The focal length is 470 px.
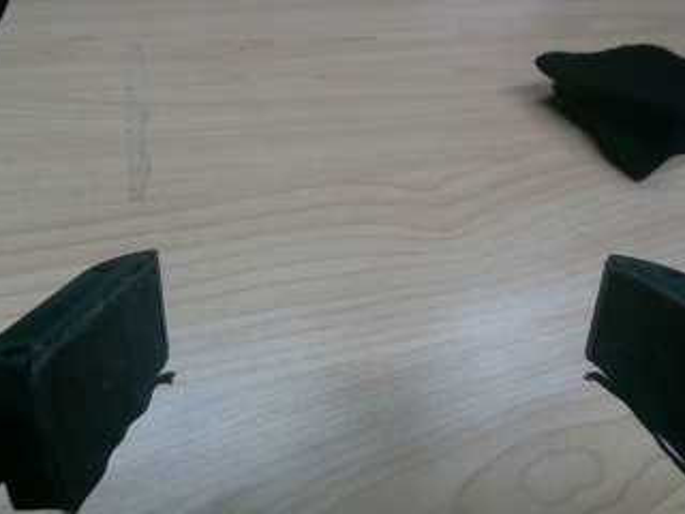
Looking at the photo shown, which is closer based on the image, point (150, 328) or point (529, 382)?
point (150, 328)

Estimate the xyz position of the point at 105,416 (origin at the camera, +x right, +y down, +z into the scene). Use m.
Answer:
(-0.036, 0.025, 0.070)

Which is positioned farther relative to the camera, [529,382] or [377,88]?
[377,88]

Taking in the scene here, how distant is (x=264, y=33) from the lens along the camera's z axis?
0.309 m

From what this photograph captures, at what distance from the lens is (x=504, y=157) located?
9.02 inches

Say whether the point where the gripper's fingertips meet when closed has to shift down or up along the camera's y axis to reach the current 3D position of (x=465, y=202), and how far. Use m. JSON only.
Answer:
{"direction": "up", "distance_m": 0.031}

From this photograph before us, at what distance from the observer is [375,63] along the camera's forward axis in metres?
0.290

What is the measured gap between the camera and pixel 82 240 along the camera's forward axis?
17.0cm

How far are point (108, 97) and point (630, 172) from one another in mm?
265

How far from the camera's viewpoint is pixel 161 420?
4.97 inches

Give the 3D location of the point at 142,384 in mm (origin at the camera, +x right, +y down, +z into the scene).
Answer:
(-36, 23, 82)

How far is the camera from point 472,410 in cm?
13.7

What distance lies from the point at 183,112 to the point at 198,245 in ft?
0.317

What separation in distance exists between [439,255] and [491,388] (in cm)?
5.6

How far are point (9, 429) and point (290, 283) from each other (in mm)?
110

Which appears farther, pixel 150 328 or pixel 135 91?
pixel 135 91

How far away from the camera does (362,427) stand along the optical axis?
13.0cm

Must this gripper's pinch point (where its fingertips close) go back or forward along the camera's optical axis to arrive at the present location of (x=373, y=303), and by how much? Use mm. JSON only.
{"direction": "forward", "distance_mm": 48}

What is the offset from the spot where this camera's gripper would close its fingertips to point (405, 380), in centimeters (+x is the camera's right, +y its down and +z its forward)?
(1.2, 3.0, 2.8)

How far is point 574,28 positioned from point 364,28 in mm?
169

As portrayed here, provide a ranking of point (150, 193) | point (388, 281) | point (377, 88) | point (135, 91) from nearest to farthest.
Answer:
point (388, 281), point (150, 193), point (135, 91), point (377, 88)

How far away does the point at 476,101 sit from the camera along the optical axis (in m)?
0.266

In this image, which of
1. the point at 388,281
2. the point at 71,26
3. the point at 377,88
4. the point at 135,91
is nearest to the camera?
the point at 388,281

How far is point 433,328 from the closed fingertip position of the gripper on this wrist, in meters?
0.051

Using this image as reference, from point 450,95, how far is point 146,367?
0.238 m

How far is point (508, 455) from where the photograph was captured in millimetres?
129

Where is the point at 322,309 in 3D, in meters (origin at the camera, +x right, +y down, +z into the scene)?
(-0.007, 0.018, 0.157)
